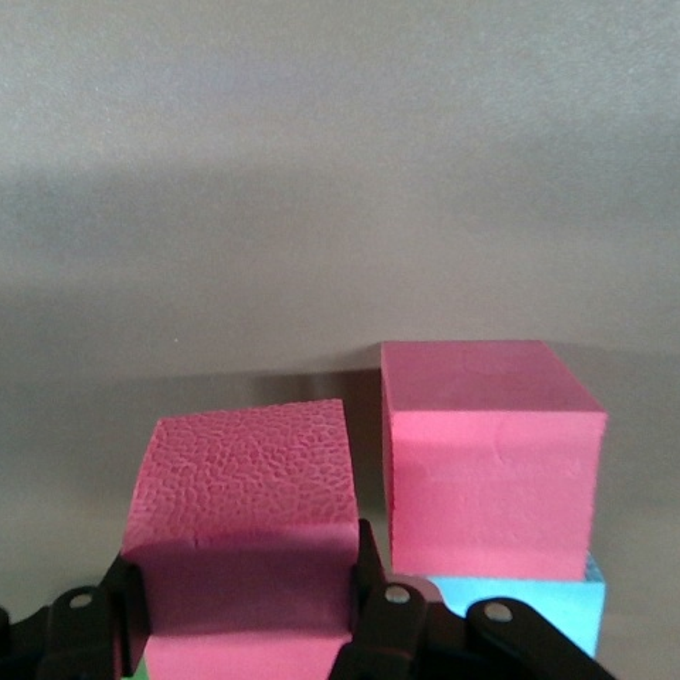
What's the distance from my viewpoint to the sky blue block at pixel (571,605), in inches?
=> Approximately 6.9 inches
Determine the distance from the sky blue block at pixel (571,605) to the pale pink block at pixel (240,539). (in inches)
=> Approximately 4.6 inches
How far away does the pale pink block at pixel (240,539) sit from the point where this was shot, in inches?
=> Approximately 5.2 inches
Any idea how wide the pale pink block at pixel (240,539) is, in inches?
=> Approximately 2.3 inches
